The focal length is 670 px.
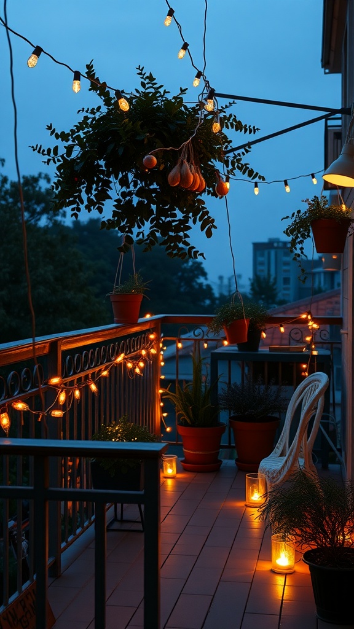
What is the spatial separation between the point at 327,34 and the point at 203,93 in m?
3.33

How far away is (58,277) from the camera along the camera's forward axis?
19.4 m

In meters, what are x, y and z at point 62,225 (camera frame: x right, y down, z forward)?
(-3.51, -2.73, 20.59)

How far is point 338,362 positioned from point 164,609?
6.70 m

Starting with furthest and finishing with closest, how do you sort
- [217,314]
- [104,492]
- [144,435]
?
[217,314]
[144,435]
[104,492]

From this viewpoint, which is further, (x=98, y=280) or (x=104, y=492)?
(x=98, y=280)

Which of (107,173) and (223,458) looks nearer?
(107,173)

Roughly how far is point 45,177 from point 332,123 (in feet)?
54.4

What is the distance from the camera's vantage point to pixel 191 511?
411 cm

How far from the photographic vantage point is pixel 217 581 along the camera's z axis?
3080mm

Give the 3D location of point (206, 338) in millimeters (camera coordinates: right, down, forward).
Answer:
(249, 197, 5586)

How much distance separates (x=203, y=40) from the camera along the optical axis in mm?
2963

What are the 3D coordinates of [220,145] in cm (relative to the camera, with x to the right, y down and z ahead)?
(21, -80, 314)

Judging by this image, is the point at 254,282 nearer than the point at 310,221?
No

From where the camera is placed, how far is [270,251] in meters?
22.8

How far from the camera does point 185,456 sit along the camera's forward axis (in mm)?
5109

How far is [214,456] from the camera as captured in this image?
16.7 ft

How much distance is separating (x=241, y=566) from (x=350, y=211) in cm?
192

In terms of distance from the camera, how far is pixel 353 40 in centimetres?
389

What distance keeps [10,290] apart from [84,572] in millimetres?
15545

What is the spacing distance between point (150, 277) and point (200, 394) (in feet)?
44.5

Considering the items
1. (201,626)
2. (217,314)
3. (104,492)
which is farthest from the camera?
(217,314)

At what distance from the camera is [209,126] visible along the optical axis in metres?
3.02
